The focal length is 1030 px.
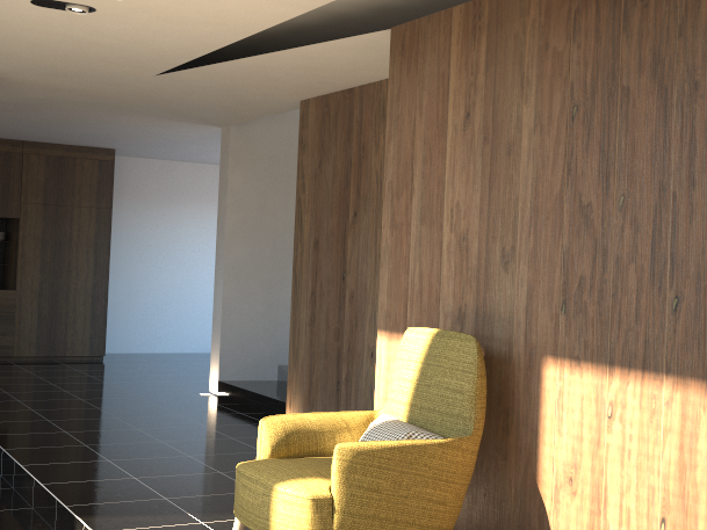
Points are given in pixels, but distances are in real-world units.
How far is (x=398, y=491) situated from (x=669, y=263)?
1386 millimetres

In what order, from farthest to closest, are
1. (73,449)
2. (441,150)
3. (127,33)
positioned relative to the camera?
(73,449)
(127,33)
(441,150)

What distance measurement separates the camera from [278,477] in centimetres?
421

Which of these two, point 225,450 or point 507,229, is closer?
point 507,229

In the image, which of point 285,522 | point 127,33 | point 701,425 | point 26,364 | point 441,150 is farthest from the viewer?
point 26,364

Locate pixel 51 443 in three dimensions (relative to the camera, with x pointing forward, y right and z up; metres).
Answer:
(7.34, -2.15, -1.27)

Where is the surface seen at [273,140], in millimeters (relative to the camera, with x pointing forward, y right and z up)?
(10385, -812, 1258)

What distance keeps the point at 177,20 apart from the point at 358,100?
7.04 feet

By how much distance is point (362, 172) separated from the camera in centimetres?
748

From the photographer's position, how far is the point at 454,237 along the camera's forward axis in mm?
5056

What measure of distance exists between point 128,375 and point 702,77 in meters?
8.96

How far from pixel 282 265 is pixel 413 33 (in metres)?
5.25

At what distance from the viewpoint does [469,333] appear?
492 cm

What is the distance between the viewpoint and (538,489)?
4.45 metres

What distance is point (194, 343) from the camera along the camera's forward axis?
14590 mm

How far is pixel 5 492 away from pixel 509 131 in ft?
13.3

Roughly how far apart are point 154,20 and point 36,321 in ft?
25.3

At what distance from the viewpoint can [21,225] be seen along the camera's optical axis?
1250 cm

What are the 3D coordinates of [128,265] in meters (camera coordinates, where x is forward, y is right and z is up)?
(14.08, -3.09, 0.00)

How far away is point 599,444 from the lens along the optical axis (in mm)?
4137

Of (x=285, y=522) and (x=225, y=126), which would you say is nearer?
(x=285, y=522)

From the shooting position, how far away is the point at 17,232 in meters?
12.5

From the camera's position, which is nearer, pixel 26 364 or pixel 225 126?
pixel 225 126
